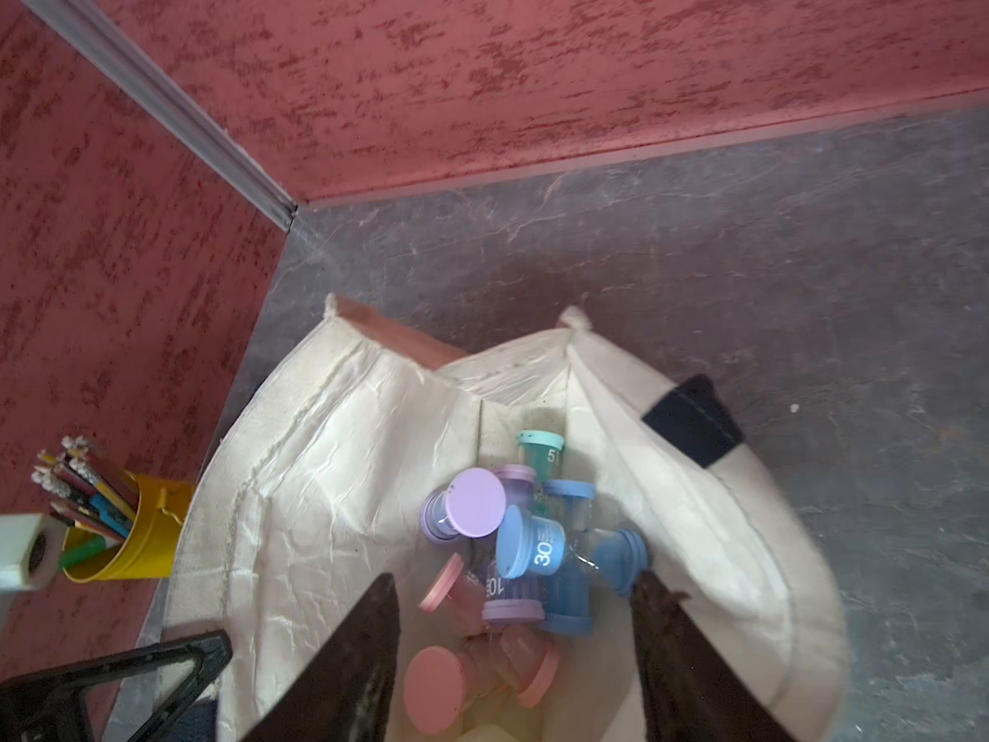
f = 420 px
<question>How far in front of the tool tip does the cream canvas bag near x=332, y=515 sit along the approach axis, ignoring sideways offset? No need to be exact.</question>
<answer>15 cm</answer>
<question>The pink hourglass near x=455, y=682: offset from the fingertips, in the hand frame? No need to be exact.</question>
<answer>Left 3 cm, down 20 cm and forward 9 cm</answer>
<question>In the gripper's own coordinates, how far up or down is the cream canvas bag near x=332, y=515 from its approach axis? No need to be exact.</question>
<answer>Down 13 cm</answer>
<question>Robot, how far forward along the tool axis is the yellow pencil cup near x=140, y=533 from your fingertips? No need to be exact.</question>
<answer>21 cm</answer>
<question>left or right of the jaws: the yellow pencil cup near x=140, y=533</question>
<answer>Left</answer>
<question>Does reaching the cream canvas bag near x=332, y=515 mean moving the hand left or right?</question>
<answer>Left</answer>
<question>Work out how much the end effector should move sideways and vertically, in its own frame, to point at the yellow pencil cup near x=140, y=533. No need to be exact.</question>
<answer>Left 34 cm and down 21 cm</answer>
